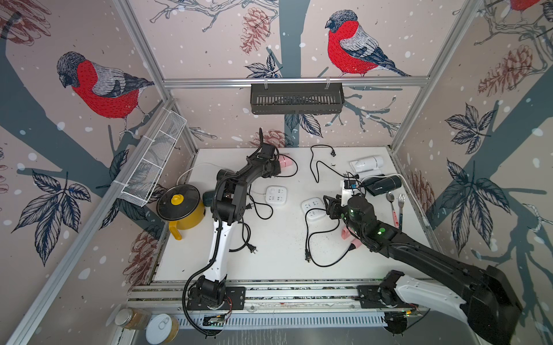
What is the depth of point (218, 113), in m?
1.090
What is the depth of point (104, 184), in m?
0.666
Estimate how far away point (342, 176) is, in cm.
108.9
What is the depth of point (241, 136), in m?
1.216
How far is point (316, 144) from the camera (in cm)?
124.1
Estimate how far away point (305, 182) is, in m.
1.076
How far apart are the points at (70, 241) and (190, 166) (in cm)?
71.6
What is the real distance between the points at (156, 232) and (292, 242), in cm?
59.8
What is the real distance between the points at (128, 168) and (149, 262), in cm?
43.4
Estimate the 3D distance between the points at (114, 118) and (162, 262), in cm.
56.9
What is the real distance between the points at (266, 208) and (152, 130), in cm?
57.5
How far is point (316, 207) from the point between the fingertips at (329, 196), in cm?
15.1
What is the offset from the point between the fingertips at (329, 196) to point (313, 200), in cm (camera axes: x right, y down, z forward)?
-4.1, 4.1, 15.8
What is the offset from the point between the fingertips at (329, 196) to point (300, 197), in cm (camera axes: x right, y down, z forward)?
-9.9, 3.1, 18.2
